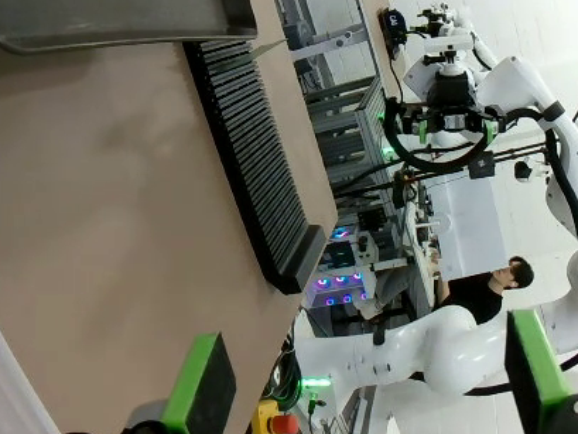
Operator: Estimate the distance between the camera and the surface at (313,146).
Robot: approx. 106.4 cm
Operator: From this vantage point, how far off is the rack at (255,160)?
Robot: approx. 75.0 cm
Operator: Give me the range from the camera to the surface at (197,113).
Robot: approx. 65.2 cm
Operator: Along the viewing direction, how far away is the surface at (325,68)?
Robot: approx. 354.1 cm
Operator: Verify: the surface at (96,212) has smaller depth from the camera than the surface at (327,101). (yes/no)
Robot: yes
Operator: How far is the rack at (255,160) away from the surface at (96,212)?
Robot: approx. 33.6 cm
